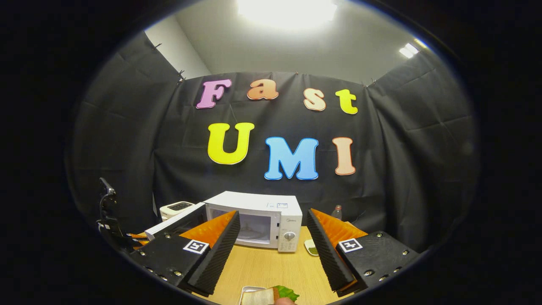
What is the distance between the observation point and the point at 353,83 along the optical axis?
3.171ft

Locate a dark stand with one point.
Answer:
(107, 212)

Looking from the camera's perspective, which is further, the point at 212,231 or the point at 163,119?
the point at 163,119

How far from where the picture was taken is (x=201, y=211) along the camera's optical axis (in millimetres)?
449

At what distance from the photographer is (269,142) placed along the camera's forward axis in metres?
0.87

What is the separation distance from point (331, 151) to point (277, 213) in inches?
24.26

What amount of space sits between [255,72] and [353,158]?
1.12 metres

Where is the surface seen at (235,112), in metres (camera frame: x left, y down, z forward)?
(0.260, -0.350, 0.903)

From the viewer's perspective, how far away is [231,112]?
90.0cm

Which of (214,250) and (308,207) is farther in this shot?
(308,207)

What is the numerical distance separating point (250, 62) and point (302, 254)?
115.98 inches

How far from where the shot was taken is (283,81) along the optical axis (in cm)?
96.3

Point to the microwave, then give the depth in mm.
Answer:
[258,218], 568 mm

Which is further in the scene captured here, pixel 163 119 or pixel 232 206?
pixel 163 119

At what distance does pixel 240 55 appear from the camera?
178.9cm

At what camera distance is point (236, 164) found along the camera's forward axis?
840 millimetres

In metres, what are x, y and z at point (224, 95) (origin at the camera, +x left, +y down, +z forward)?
(0.371, -0.534, 0.923)

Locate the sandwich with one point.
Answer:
(268, 295)

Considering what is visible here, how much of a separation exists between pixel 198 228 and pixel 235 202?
486mm

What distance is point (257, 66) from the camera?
2.08 metres
